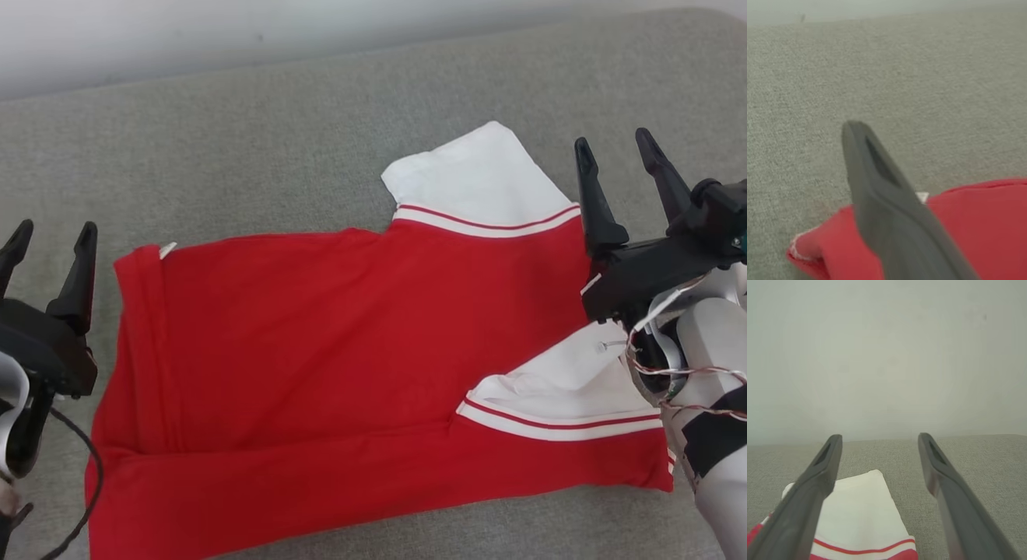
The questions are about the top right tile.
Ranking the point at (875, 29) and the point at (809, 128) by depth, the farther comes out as the point at (875, 29).
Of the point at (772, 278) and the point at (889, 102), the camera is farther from the point at (889, 102).
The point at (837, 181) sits 8.4 in from the camera.
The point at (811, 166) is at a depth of 8.4 in.
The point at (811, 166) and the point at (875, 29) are 7.0 in apart.
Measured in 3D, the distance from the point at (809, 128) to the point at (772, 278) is 3.8 in.
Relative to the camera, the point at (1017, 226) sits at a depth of 8.8 in.
